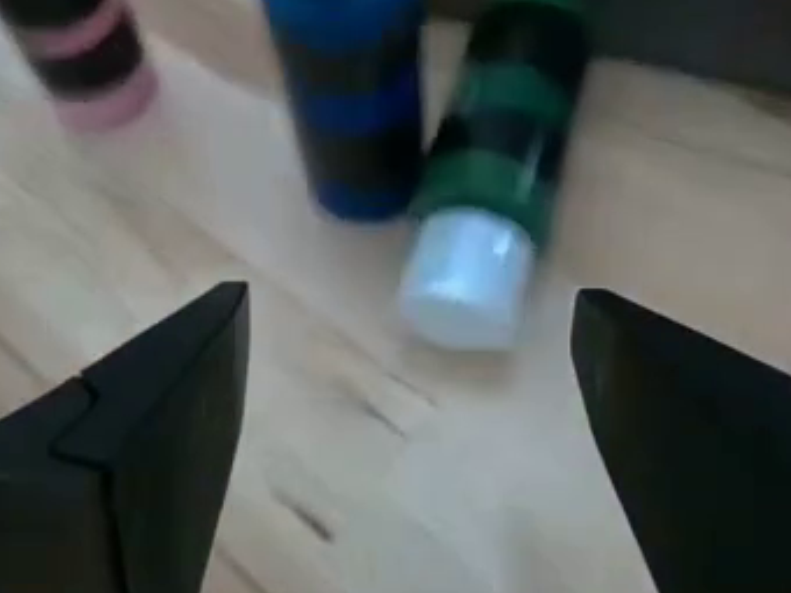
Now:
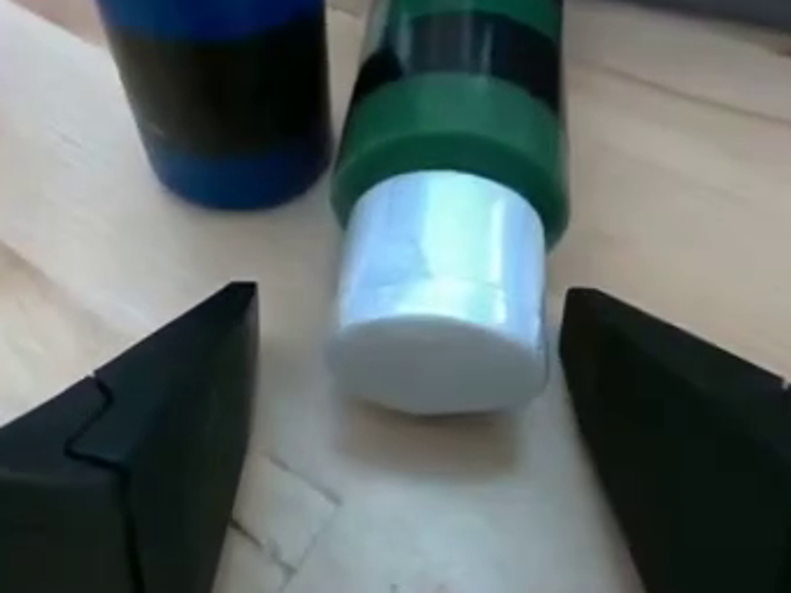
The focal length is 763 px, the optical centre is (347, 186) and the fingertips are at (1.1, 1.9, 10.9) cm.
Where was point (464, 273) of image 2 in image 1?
[472, 272]
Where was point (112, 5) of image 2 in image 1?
[299, 113]
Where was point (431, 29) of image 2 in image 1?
[483, 118]
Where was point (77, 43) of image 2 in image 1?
[246, 95]
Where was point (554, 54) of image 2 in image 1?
[562, 130]
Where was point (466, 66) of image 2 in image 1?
[502, 146]
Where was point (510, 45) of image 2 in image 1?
[533, 130]
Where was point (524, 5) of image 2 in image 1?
[545, 101]
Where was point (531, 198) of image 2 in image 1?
[525, 226]
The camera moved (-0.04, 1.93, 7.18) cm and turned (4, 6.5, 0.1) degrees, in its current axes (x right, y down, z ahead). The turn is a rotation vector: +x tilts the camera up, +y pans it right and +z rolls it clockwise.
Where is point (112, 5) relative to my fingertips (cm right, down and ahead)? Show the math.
Match in image 1: (299, 113)
Lens distortion: small
Without the rotation = (299, 113) rotated by (-4, -6.5, -0.1) degrees = (211, 166)
Disparity in y = 166 - 5 = 161 px
Pixels from centre = 166 - 186 = -20 px
Depth = (focal length × move down - pixels from centre × move ahead) / disparity = (763 × 1.93 - (-20) × 7.18) / 161 = (1472.59 - (-143.6)) / 161 = 1616.19 / 161 = 10.0 cm
Right of the camera = (x - centre x) × depth / focal length = (112 - 347) × 10.0 / 763 = -3.1 cm
Down from the camera = (y - centre y) × depth / focal length = (5 - 186) × 10.0 / 763 = -2.4 cm
From the fingertips = (right, down, depth) - fingertips = (-3.1, -2.4, 10.0) - (1.1, 1.9, 10.9) = (-4.2, -4.3, -0.9) cm
Between the fingers? no
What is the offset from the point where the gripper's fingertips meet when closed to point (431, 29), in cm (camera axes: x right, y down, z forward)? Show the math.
Match in image 1: (483, 118)
Lens distortion: small
Without the rotation = (483, 118) rotated by (-4, -6.5, -0.1) degrees = (395, 172)
Disparity in y = 172 - 29 = 143 px
Pixels from centre = 172 - 186 = -14 px
Depth = (focal length × move down - pixels from centre × move ahead) / disparity = (763 × 1.93 - (-14) × 7.18) / 143 = (1472.59 - (-100.52)) / 143 = 1573.11 / 143 = 11.0 cm
Right of the camera = (x - centre x) × depth / focal length = (431 - 347) × 11.0 / 763 = 1.2 cm
Down from the camera = (y - centre y) × depth / focal length = (29 - 186) × 11.0 / 763 = -2.3 cm
From the fingertips = (right, down, depth) - fingertips = (1.2, -2.3, 11.0) - (1.1, 1.9, 10.9) = (0.1, -4.2, 0.1) cm
Between the fingers? no
